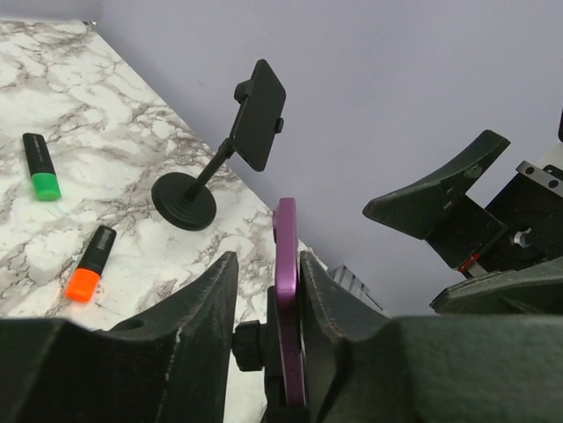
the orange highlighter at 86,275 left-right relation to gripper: left
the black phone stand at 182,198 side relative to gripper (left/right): left
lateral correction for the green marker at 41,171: left by 11.8 inches
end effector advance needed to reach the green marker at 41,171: 9.4 inches
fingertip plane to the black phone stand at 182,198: 11.9 inches
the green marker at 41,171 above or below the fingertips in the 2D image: above
